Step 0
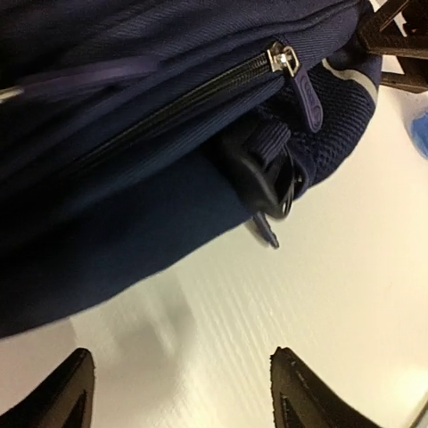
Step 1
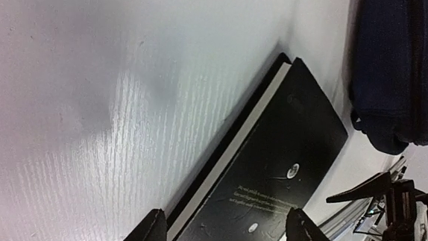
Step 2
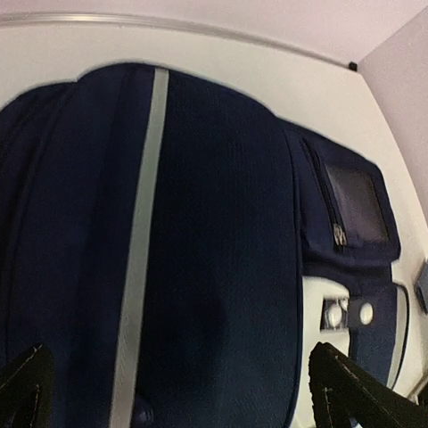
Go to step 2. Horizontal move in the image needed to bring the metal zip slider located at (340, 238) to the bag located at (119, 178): left.
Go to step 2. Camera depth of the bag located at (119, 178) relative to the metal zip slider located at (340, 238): closer.
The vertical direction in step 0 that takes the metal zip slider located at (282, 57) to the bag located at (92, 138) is down.
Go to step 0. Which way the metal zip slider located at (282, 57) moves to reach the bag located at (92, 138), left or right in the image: left.
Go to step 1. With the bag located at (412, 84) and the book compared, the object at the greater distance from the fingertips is the bag.
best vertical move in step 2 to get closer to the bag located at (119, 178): up
